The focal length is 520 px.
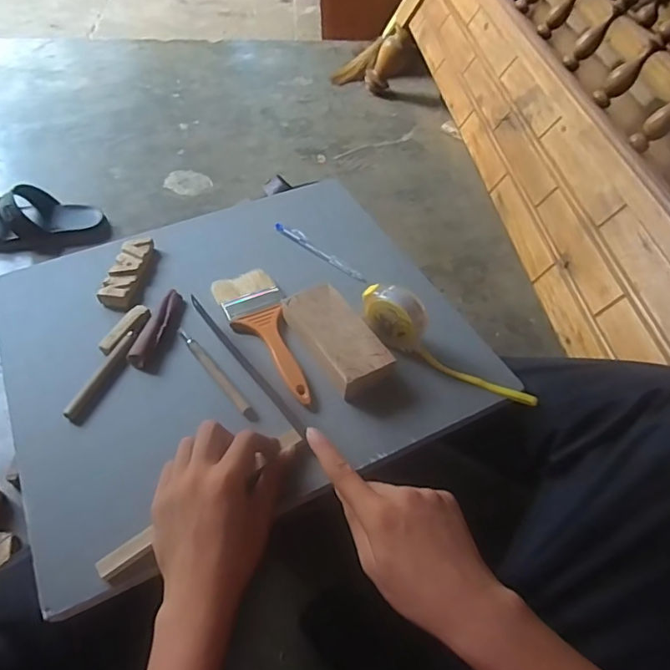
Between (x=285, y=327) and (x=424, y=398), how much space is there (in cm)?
16.3

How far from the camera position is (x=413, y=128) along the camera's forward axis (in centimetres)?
135.7

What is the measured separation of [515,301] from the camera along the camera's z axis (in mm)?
950

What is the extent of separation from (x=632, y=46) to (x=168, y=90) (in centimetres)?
110.2

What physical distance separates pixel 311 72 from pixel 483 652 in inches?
60.52

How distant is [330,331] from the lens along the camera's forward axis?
52.2cm

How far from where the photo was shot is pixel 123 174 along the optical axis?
113.0 cm

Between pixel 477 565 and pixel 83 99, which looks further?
pixel 83 99

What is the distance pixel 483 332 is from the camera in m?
0.926

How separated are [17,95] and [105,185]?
539 mm

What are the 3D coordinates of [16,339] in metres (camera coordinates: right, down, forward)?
(-0.337, 0.005, 0.531)

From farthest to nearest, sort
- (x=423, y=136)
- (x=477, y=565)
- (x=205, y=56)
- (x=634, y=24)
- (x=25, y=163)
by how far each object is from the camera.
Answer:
(x=205, y=56), (x=423, y=136), (x=25, y=163), (x=634, y=24), (x=477, y=565)

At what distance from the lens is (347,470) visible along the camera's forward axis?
1.345 ft

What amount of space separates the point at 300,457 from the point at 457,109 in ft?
2.678

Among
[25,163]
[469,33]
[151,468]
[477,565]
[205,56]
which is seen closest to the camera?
[477,565]

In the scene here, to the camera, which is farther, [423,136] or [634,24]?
[423,136]

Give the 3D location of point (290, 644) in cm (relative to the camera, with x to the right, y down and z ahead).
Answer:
(-5.1, 35.1, 58.1)

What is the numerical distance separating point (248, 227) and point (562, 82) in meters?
0.514

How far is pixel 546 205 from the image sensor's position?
0.741 metres

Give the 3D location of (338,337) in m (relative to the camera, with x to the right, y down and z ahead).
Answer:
(0.003, 0.003, 0.517)

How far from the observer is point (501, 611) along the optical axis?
1.143ft

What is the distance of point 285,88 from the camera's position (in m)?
1.444

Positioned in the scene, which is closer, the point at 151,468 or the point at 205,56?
the point at 151,468
